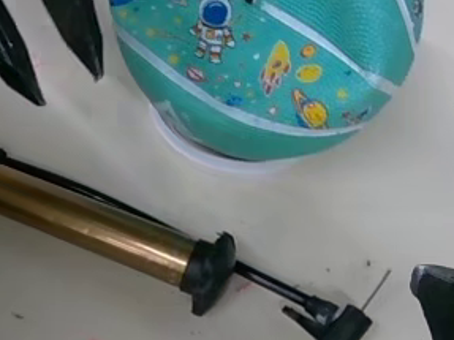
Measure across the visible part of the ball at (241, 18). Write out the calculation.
Actual size ≈ 16.2 cm
Edges: (111, 18), (423, 18)
Size in pixels = 423 − 111 = 312 px
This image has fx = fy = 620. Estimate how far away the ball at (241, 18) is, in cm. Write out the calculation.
Distance from the camera = focal length × actual size / size in pixels = 620 × 16.2 / 312 = 32.2 cm
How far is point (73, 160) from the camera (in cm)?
38.4
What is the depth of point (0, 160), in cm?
36.8
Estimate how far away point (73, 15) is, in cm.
31.1
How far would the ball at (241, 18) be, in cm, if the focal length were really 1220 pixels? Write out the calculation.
Distance from the camera = focal length × actual size / size in pixels = 1220 × 16.2 / 312 = 63.3 cm
